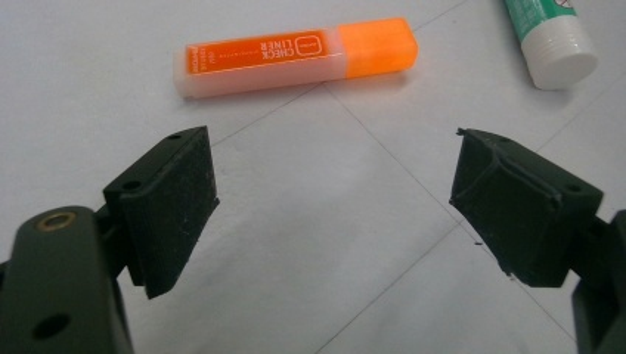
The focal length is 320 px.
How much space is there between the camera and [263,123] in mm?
151

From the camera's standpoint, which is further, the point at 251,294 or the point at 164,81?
the point at 164,81

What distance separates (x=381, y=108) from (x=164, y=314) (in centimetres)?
12.8

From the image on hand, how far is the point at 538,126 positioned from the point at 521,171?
108 mm

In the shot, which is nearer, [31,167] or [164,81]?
[31,167]

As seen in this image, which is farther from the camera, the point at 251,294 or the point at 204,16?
the point at 204,16

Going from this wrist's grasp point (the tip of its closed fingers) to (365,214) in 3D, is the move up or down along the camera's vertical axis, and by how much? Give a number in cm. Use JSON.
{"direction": "down", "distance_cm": 2.0}

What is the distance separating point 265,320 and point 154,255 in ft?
0.186

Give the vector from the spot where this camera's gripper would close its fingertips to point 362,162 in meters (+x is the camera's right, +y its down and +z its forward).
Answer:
(0.017, -0.002, 0.037)

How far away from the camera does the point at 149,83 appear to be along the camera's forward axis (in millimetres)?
158

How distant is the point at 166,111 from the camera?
0.151 metres

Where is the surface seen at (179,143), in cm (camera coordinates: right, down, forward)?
(-3.6, -0.9, 8.7)

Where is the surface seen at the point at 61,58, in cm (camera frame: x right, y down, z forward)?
(-12.9, -6.1, 16.2)

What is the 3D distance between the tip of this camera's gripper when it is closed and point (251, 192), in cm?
4.3

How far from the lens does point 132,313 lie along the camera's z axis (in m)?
0.112

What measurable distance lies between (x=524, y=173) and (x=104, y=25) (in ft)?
0.682

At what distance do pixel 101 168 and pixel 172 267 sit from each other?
0.086m

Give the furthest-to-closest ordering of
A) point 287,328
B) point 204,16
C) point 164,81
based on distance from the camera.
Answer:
1. point 204,16
2. point 164,81
3. point 287,328

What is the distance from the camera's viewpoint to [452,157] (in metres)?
0.148

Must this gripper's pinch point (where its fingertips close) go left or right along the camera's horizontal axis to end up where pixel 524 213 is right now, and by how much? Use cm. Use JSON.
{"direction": "right", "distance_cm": 4.4}

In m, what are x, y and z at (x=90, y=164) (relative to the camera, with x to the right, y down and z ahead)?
(-0.096, -0.006, 0.137)

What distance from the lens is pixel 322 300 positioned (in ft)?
0.387

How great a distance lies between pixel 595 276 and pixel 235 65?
14.1cm

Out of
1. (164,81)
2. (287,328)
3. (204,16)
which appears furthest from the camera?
(204,16)

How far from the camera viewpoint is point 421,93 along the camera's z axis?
0.535 ft

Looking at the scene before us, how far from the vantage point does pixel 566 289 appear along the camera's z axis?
0.124 metres

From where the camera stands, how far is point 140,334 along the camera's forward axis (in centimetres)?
11.0
